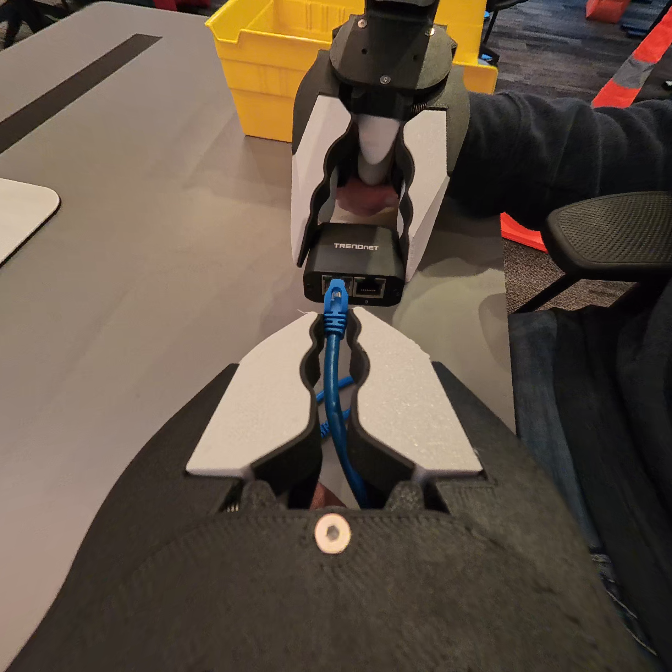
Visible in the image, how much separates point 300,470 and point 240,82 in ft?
1.333

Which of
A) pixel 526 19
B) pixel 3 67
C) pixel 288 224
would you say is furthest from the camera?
pixel 526 19

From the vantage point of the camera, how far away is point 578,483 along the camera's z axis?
20.4 cm

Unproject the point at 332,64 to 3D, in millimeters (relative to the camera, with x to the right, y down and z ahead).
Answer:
(-2, -161, 169)

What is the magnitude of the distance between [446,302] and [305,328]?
0.630 ft

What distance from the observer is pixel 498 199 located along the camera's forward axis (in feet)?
0.939

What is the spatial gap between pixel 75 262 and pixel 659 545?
1.552 feet

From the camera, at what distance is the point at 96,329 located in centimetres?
23.1

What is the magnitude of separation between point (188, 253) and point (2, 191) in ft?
0.706

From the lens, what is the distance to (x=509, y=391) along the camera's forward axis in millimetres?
226

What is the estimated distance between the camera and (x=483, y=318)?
25.8 centimetres

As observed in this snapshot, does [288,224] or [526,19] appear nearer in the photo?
[288,224]

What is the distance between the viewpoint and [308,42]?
26.6 cm

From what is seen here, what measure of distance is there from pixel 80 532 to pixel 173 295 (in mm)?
173

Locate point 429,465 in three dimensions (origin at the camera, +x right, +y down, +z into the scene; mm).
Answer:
(21, 29, 64)

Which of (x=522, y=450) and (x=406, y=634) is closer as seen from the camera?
(x=406, y=634)

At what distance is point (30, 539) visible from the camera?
16.6cm

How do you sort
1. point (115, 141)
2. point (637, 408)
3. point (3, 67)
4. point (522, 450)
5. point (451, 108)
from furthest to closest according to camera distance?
point (3, 67)
point (115, 141)
point (637, 408)
point (451, 108)
point (522, 450)

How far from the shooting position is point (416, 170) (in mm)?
162

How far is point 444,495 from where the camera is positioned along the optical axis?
58 mm

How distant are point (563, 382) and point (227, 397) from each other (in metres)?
0.276

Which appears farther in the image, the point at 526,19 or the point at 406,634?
the point at 526,19

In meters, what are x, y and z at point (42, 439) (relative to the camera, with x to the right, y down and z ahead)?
(-0.198, 0.070, 0.191)
